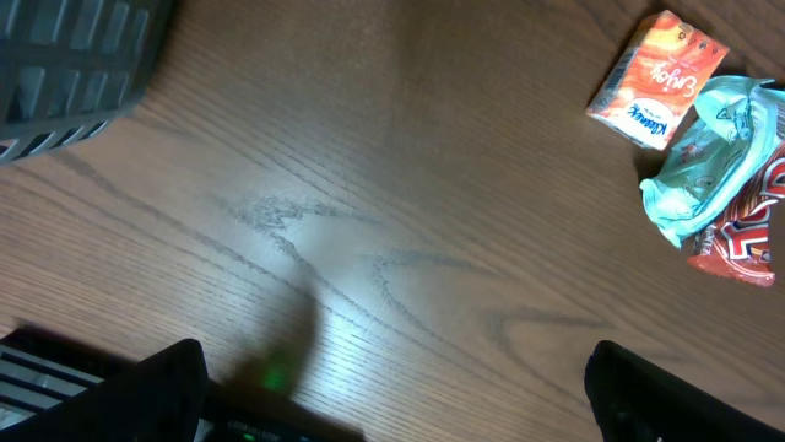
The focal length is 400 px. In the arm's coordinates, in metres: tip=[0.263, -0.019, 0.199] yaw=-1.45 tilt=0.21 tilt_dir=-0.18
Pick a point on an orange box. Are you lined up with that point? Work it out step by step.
Orange box: pixel (671, 57)
Going straight down, the gripper lands at: (376, 192)
Offset right in the picture ≈ 0.187 m
Offset up in the picture ≈ 0.096 m
Picture right, in the arm's axes = (cos(yaw), sin(yaw)) = (cos(-1.45), sin(-1.45)) = (0.121, -0.993)
Picture up, in the arm's axes = (-sin(yaw), cos(yaw)) = (0.993, 0.121)
Move = offset right × picture right + offset up × picture up = 0.187 × (0.121, -0.993) + 0.096 × (0.993, 0.121) = (0.118, -0.174) m
New position = tip + move = (0.263, -0.019) + (0.118, -0.174) = (0.381, -0.193) m
Length of the move = √(0.118² + (-0.174)²) = 0.210 m
Lined up (within 0.02 m)? 0.210 ≥ 0.02, so no
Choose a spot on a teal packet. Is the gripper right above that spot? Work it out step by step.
Teal packet: pixel (731, 140)
Going straight down, the gripper lands at: (376, 192)
Offset right in the picture ≈ 0.234 m
Offset up in the picture ≈ 0.045 m
Picture right, in the arm's axes = (cos(yaw), sin(yaw)) = (cos(-1.45), sin(-1.45)) = (0.121, -0.993)
Picture up, in the arm's axes = (-sin(yaw), cos(yaw)) = (0.993, 0.121)
Move = offset right × picture right + offset up × picture up = 0.234 × (0.121, -0.993) + 0.045 × (0.993, 0.121) = (0.073, -0.227) m
New position = tip + move = (0.263, -0.019) + (0.073, -0.227) = (0.336, -0.246) m
Length of the move = √(0.073² + (-0.227)²) = 0.238 m
Lined up (within 0.02 m)? 0.238 ≥ 0.02, so no
